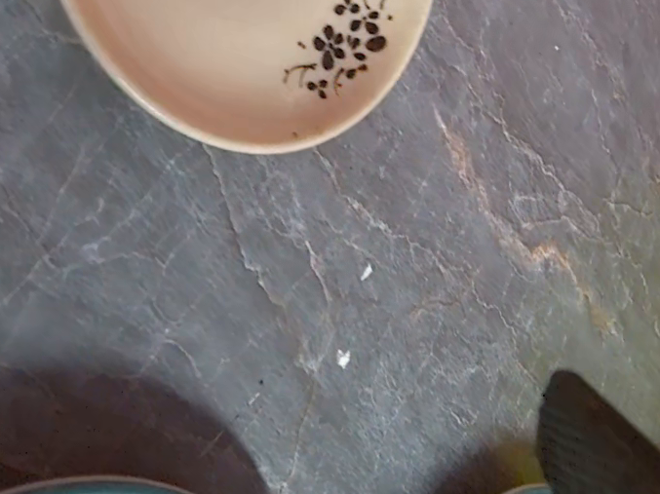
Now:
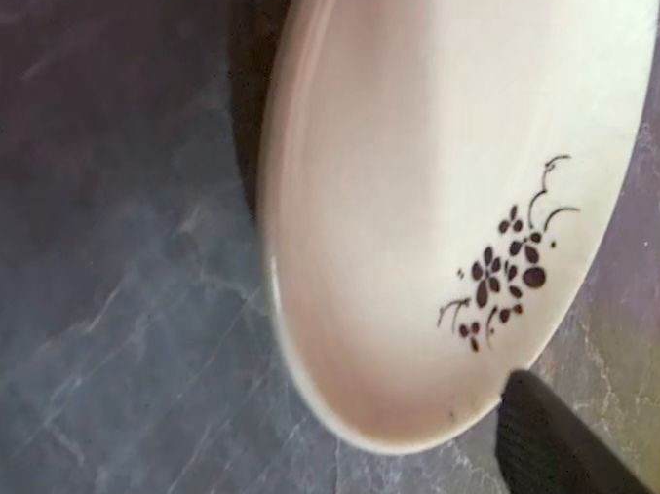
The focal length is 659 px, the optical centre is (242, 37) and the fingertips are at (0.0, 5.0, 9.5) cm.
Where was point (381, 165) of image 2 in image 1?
out of view
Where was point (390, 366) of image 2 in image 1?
[234, 102]
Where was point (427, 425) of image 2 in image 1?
[269, 137]
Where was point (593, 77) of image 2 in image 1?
out of view
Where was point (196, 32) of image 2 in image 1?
out of view
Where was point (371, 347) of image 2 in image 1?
[213, 88]
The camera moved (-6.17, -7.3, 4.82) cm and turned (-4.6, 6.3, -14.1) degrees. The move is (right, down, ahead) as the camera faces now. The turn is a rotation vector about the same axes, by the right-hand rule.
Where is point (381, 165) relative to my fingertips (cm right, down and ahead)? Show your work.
Same point in image 1: out of view, so can't triangulate
Estimated depth ≈ 14.5 cm
Right of the camera ≈ 3.1 cm
Down from the camera ≈ 2.6 cm
Offset = (right, down, depth) - fingertips = (3.1, 2.6, 14.5) - (0.0, 5.0, 9.5) = (3.1, -2.4, 5.0) cm
Between the fingers? no
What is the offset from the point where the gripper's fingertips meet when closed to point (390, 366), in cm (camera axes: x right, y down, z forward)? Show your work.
Same point in image 1: (234, 102)
Lens distortion: small
Corrected for the turn = (234, 102) rotated by (4.6, -6.3, 14.1) degrees = (153, 37)
Shift in y = 37 - 366 = -329 px
Pixels from centre = 37 - 37 = 0 px
Depth = (focal length * move down - pixels from centre * move ahead) / shift = (659 * (-7.3) - 0 * 4.82) / (-329) = (-4810.7 - 0) / (-329) = -4810.7 / (-329) = 14.6 cm
Right of the camera ≈ 3.3 cm
Down from the camera ≈ 6.9 cm
Offset = (right, down, depth) - fingertips = (3.3, 6.9, 14.6) - (0.0, 5.0, 9.5) = (3.3, 1.9, 5.1) cm
Between the fingers? no
